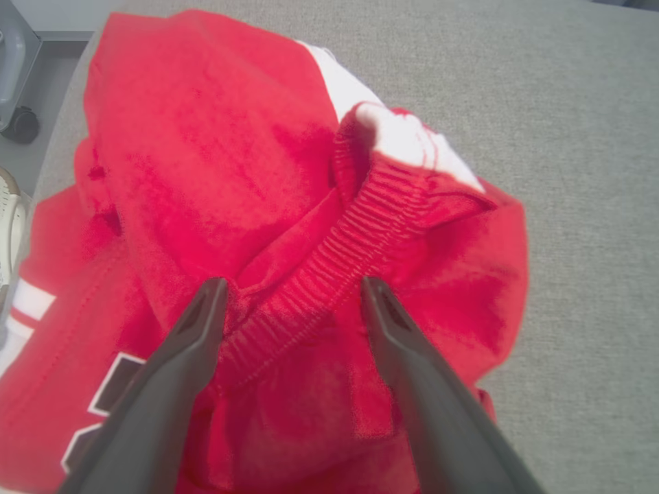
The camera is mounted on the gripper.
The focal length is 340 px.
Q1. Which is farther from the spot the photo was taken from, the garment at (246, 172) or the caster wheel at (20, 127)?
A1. The caster wheel.

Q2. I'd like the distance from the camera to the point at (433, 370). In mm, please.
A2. 71 mm.

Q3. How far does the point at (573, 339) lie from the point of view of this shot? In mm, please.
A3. 163 mm.

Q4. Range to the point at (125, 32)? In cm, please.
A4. 10.7 cm.

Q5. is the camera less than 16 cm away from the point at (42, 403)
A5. Yes.

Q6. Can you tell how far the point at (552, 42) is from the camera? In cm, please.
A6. 23.4 cm.

